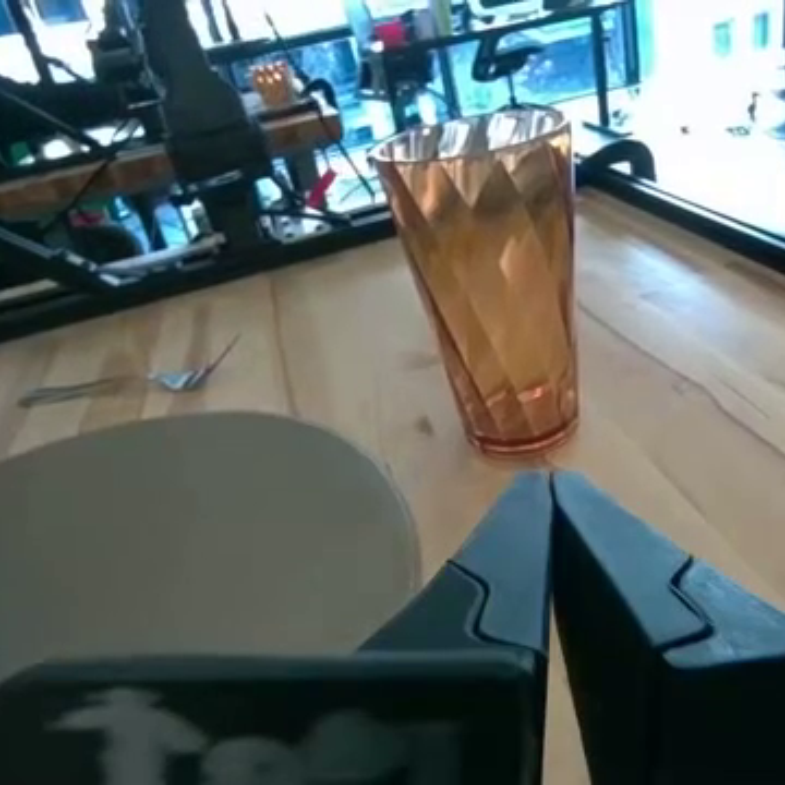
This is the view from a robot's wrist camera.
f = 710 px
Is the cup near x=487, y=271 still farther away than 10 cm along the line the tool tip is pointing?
Yes
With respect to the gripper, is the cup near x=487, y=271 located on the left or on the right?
It's left for the cup near x=487, y=271.
